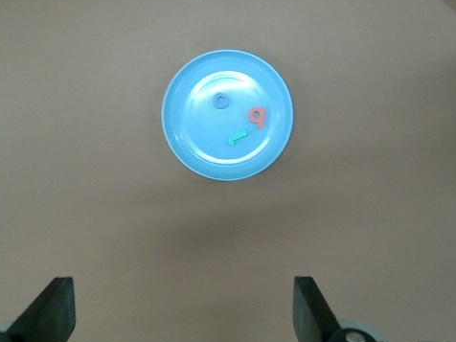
1. The blue plate at (228, 106) is how far from the camera?
About 22.8 inches
2. Width of the blue plate at (228, 106) please.
About 7.8 inches
